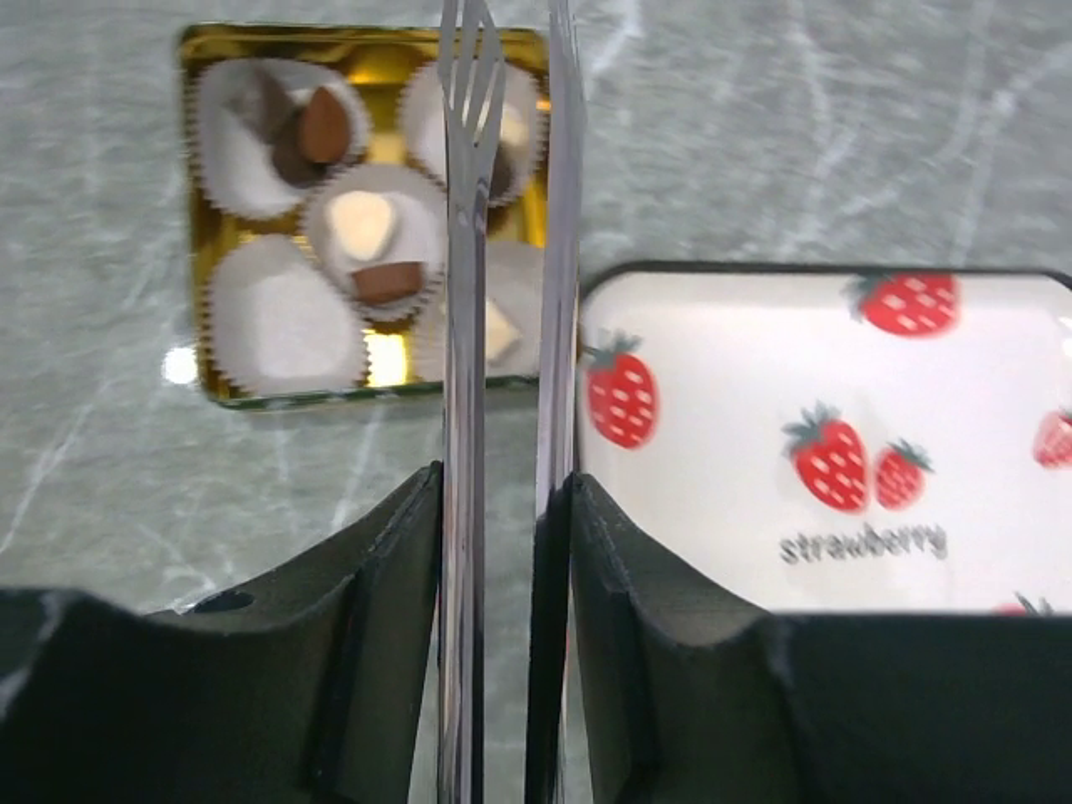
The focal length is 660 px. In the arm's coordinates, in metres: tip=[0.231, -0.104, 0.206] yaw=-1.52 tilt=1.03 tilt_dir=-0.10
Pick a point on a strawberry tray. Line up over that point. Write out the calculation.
Strawberry tray: at (843, 439)
Going straight down, the gripper lands at: (436, 490)
Offset right in the image ≈ 0.236 m
Offset up in the image ≈ 0.032 m
Image right, in the arm's axes = (cos(yaw), sin(yaw)) = (cos(-1.52), sin(-1.52)) = (0.051, -0.999)
Image up, in the arm's axes = (-sin(yaw), cos(yaw)) = (0.999, 0.051)
Move = offset right * image right + offset up * image up = 0.236 * (0.051, -0.999) + 0.032 * (0.999, 0.051) = (0.044, -0.234) m
Goal = tip + move = (0.231, -0.104) + (0.044, -0.234) = (0.275, -0.338) m
Distance to move = sqrt(0.044^2 + (-0.234)^2) = 0.238 m
Lined up already (within 0.02 m)? 0.238 >= 0.02, so no
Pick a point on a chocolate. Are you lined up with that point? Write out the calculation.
Chocolate: at (386, 283)
Going straight down, the gripper lands at: (436, 490)
Offset right in the image ≈ -0.029 m
Offset up in the image ≈ 0.098 m
Image right, in the arm's axes = (cos(yaw), sin(yaw)) = (cos(-1.52), sin(-1.52)) = (0.051, -0.999)
Image up, in the arm's axes = (-sin(yaw), cos(yaw)) = (0.999, 0.051)
Move = offset right * image right + offset up * image up = -0.029 * (0.051, -0.999) + 0.098 * (0.999, 0.051) = (0.096, 0.034) m
Goal = tip + move = (0.231, -0.104) + (0.096, 0.034) = (0.327, -0.070) m
Distance to move = sqrt(0.096^2 + 0.034^2) = 0.102 m
Lined up (within 0.02 m)? 0.102 >= 0.02, so no
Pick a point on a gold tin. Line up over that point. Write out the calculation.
Gold tin: at (377, 59)
Going straight down, the gripper lands at: (436, 490)
Offset right in the image ≈ -0.038 m
Offset up in the image ≈ 0.213 m
Image right, in the arm's axes = (cos(yaw), sin(yaw)) = (cos(-1.52), sin(-1.52)) = (0.051, -0.999)
Image up, in the arm's axes = (-sin(yaw), cos(yaw)) = (0.999, 0.051)
Move = offset right * image right + offset up * image up = -0.038 * (0.051, -0.999) + 0.213 * (0.999, 0.051) = (0.211, 0.049) m
Goal = tip + move = (0.231, -0.104) + (0.211, 0.049) = (0.442, -0.055) m
Distance to move = sqrt(0.211^2 + 0.049^2) = 0.217 m
Lined up already (within 0.02 m)? 0.217 >= 0.02, so no
